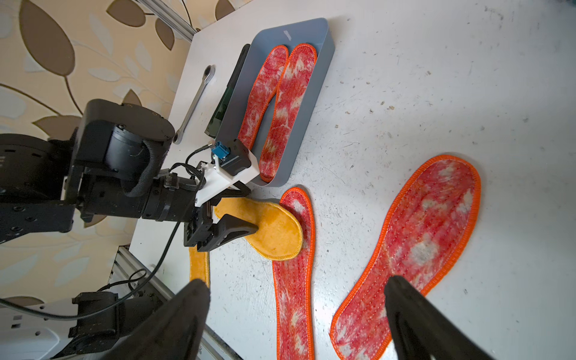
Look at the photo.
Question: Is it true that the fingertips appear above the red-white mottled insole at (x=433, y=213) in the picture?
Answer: No.

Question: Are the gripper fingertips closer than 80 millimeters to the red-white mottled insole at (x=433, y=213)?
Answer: No.

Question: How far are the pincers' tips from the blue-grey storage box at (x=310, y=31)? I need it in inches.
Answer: 14.9

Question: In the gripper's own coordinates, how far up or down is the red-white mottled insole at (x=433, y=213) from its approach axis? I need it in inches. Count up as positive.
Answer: -1.5

